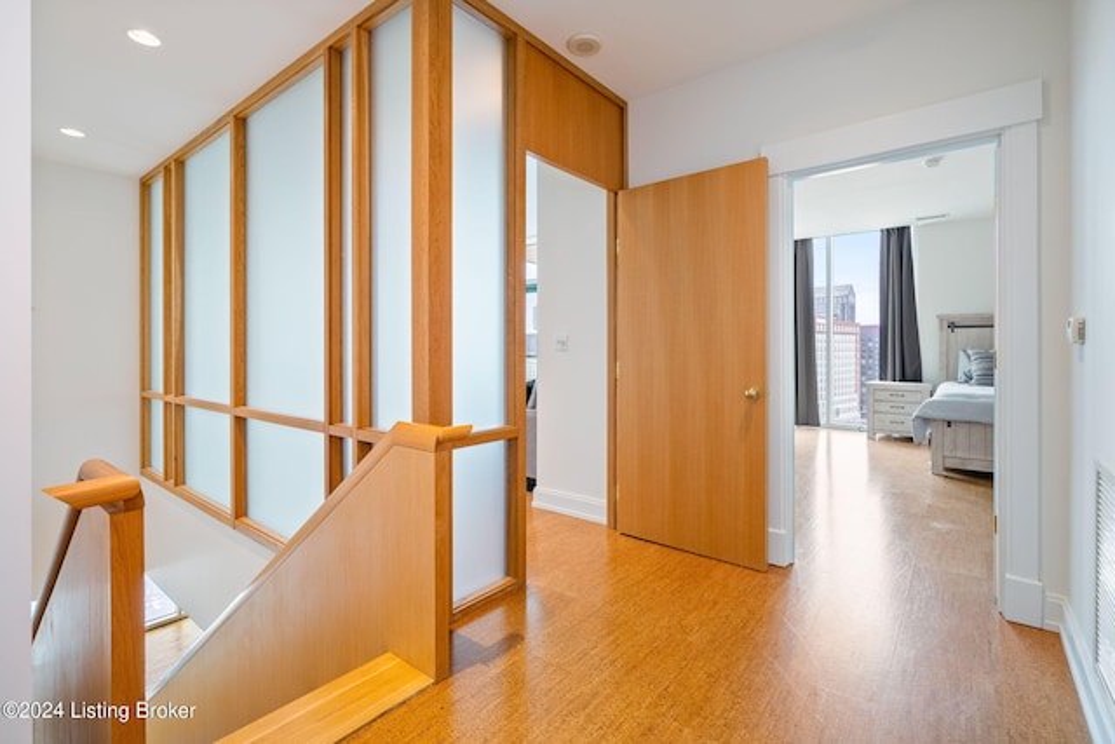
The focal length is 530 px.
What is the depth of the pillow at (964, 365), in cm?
600.8
